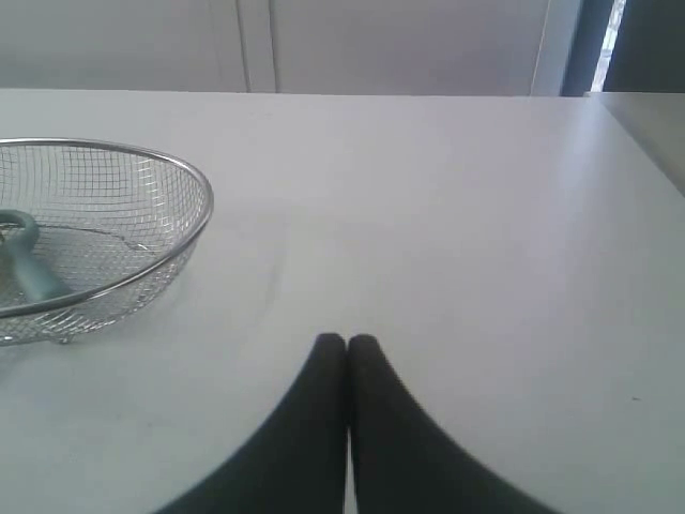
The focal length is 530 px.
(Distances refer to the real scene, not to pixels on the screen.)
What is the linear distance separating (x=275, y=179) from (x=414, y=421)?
0.461 metres

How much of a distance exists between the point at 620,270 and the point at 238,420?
29.5 cm

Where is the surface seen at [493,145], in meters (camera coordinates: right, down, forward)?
(0.169, -0.099, 0.587)

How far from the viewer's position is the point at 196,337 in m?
0.347

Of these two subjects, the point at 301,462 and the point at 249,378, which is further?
the point at 249,378

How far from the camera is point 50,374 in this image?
321mm

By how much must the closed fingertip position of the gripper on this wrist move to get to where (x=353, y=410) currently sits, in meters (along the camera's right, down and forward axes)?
(0.001, -0.002, -0.025)

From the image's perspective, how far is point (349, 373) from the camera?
9.8 cm

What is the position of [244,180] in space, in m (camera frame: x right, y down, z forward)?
(-0.097, -0.054, 0.527)

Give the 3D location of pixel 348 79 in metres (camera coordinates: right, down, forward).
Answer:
(0.012, -0.283, 0.967)

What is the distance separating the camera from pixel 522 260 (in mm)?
411

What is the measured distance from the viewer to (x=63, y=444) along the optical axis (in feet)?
0.924

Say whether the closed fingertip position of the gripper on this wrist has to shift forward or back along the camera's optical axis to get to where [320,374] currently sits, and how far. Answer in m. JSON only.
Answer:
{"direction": "back", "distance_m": 0.022}

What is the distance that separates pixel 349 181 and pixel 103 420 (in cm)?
30.9

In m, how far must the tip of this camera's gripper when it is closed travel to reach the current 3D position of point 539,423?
0.211

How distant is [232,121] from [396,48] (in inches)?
15.79

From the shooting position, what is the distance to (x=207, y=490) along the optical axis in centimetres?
6.5

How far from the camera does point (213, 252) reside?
1.397 feet

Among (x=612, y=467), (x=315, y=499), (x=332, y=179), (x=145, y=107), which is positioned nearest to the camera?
(x=315, y=499)

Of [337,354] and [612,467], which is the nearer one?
[337,354]

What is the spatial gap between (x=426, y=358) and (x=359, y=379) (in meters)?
0.244

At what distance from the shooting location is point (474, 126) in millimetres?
631

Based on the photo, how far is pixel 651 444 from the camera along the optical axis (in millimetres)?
277

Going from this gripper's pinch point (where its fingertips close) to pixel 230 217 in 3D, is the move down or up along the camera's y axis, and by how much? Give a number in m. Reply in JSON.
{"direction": "up", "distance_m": 0.048}

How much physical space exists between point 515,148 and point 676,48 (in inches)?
16.88

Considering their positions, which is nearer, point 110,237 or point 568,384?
point 568,384

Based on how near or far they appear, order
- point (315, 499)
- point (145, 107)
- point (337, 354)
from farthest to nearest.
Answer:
1. point (145, 107)
2. point (337, 354)
3. point (315, 499)
